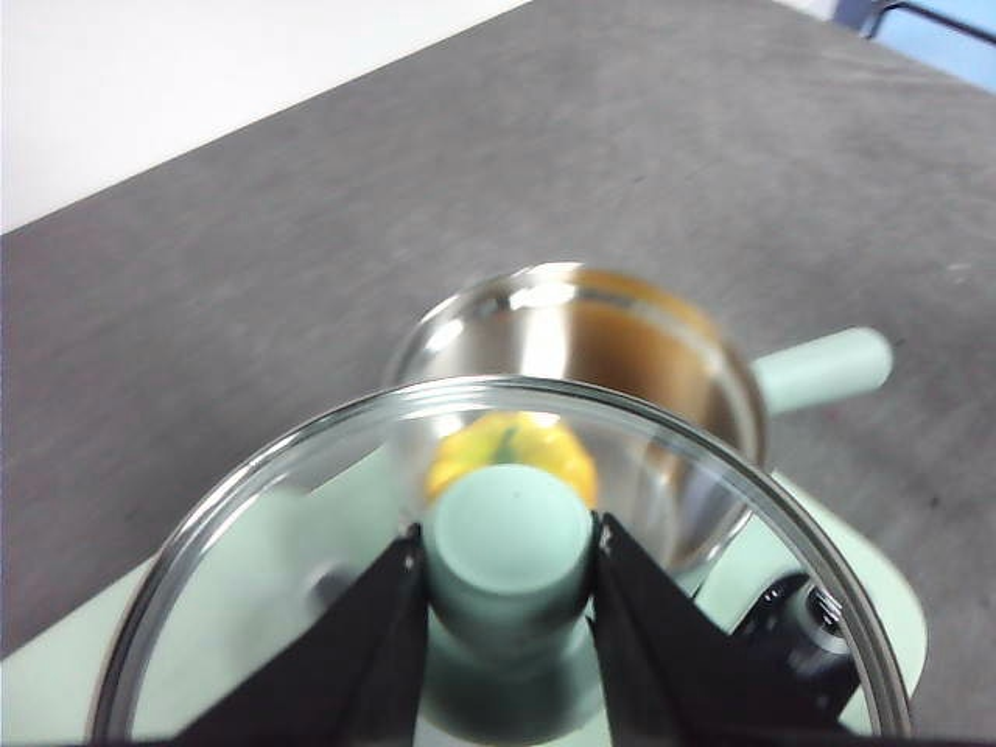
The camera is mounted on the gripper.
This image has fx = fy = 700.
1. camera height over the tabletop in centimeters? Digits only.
37.6
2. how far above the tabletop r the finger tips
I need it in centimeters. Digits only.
26.1
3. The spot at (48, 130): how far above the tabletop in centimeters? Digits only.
6.2
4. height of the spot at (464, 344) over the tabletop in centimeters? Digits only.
14.0
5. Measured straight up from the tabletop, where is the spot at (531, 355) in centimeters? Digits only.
13.1
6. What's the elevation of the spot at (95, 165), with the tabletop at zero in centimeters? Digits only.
2.0
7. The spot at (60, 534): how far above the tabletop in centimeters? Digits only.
0.0
